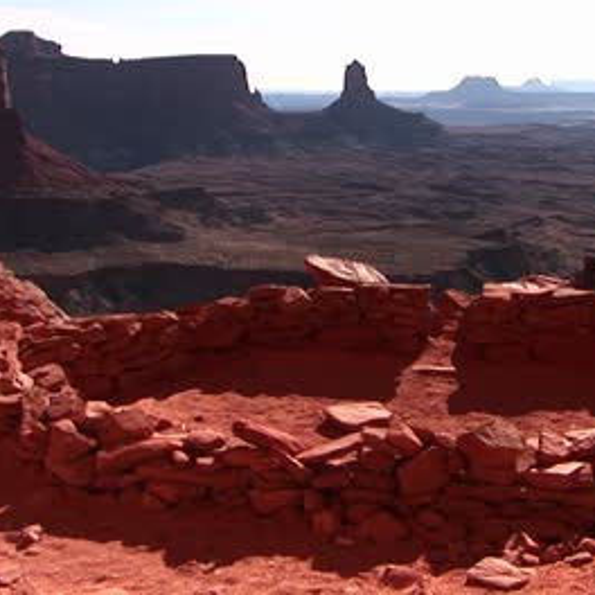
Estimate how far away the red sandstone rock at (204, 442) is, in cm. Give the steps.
Edge pixels: (183, 444), (226, 439)
True size ≈ 31.5 cm
Apparent size = √((226 - 183)² + (444 - 439)²) = 43 px
Focal length ≈ 1100 px
Depth = focal length × true size / apparent size = 1100 × 31.5 / 43 = 805.8 cm
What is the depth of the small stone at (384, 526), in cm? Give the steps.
Edge pixels: (359, 523), (406, 535)
True size ≈ 32.4 cm
Apparent size = √((406 - 359)² + (535 - 523)²) = 49 px
Depth = focal length × true size / apparent size = 1100 × 32.4 / 49 = 727.3 cm
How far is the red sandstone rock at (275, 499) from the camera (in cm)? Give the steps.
Edge pixels: (249, 501), (301, 500)
True size ≈ 36.0 cm
Apparent size = √((301 - 249)² + (501 - 500)²) = 52 px
Depth = focal length × true size / apparent size = 1100 × 36.0 / 52 = 761.5 cm
